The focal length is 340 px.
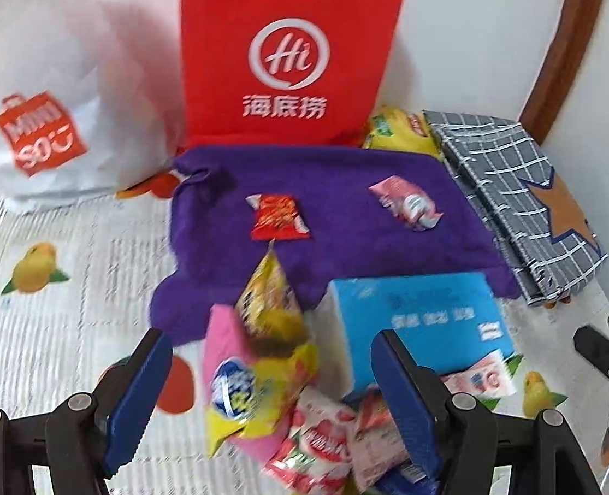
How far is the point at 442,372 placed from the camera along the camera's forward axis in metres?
0.224

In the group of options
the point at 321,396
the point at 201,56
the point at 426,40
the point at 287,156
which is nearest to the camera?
the point at 321,396

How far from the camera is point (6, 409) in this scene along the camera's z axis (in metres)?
0.174

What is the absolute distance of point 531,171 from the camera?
1.579ft

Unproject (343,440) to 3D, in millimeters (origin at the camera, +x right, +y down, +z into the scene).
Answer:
(30, 134, 207)

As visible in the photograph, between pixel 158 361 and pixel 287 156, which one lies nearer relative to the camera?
pixel 158 361

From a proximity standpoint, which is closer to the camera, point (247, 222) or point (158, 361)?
point (158, 361)

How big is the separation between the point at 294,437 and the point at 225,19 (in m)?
0.361

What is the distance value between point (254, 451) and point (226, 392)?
48 millimetres

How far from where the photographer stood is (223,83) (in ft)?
1.061

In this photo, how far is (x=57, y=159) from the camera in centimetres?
27.3

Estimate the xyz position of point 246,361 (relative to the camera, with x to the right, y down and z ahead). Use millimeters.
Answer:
(-34, 69, 191)

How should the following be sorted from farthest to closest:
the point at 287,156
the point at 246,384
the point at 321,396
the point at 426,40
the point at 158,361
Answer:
the point at 426,40 > the point at 287,156 > the point at 321,396 > the point at 246,384 > the point at 158,361

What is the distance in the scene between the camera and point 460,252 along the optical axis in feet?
1.175

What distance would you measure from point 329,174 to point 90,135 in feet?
0.935

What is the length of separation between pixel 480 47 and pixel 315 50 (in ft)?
1.191

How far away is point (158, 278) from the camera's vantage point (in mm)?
293

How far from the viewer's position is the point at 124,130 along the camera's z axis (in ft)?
0.981

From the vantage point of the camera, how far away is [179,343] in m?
0.254

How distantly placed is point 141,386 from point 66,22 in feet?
0.954

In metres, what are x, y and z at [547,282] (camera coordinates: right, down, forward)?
(0.294, 0.041, 0.325)

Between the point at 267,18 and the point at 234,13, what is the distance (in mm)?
34

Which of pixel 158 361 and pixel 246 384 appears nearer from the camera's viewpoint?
pixel 158 361
